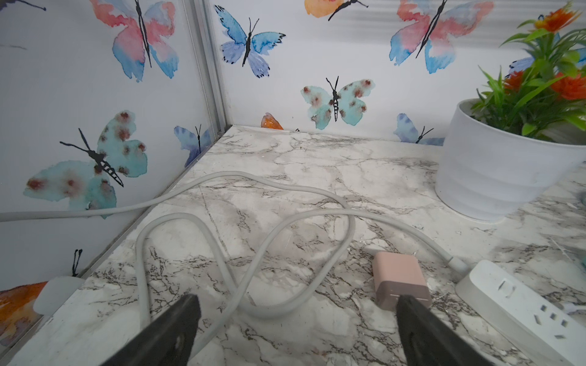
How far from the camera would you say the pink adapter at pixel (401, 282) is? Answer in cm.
18.7
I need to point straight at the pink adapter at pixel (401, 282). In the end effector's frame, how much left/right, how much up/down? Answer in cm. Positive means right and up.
(9.6, -7.0)
